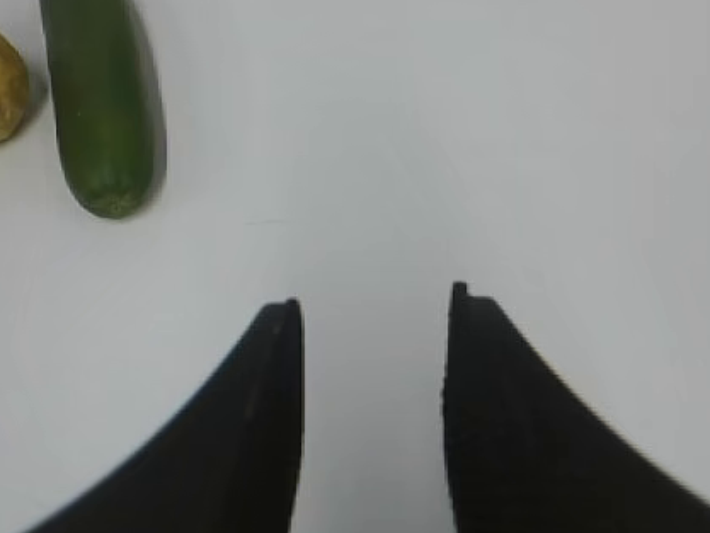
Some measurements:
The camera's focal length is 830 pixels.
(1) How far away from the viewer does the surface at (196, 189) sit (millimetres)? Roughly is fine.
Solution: 394 mm
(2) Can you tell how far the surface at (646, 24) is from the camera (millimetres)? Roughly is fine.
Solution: 447 mm
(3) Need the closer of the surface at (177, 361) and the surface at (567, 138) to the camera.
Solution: The surface at (177, 361)
